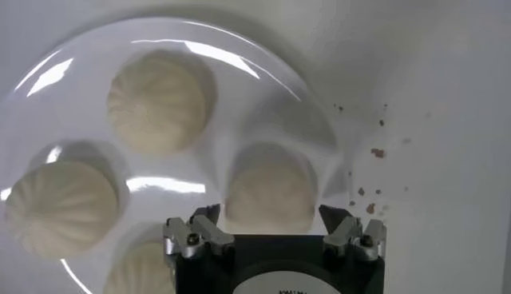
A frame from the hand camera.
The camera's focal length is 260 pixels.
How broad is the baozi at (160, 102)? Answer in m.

Approximately 0.084 m

